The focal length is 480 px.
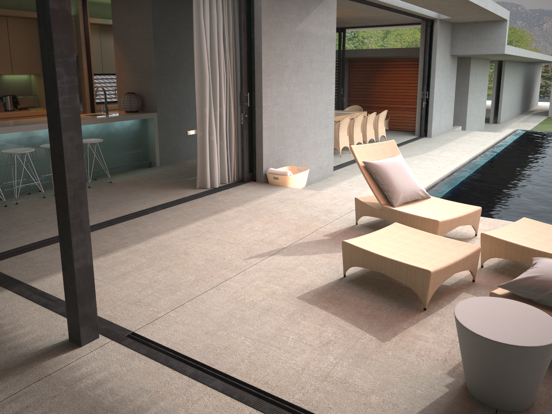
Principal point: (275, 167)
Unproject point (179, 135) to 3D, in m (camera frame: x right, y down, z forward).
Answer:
(-1.70, -0.55, 8.38)

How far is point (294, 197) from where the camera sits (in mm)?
6124

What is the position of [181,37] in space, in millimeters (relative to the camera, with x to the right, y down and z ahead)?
(-1623, -2223, 8174)

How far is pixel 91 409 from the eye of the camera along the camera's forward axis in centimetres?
225

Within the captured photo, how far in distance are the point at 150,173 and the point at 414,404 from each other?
5880 millimetres

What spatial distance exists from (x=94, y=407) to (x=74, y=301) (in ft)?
2.17

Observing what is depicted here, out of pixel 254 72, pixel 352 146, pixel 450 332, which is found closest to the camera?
pixel 450 332

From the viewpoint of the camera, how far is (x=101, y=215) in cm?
530

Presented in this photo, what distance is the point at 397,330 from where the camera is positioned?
2968 mm

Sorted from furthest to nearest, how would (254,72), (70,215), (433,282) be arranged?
(254,72) → (433,282) → (70,215)

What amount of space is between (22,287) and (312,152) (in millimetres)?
5242

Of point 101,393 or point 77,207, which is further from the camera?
point 77,207

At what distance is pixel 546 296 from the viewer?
2645mm

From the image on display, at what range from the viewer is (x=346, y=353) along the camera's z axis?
8.94ft

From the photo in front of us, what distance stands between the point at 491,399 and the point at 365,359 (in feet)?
2.16

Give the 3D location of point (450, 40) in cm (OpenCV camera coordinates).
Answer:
(522, -379, 1421)

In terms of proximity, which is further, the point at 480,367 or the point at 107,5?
the point at 107,5

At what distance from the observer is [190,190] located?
6.43 metres

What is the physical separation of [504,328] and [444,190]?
572cm

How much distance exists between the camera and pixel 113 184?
6784 mm

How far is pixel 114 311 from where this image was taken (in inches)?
126

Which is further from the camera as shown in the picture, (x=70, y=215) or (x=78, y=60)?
(x=78, y=60)

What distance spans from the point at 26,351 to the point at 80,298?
436 millimetres
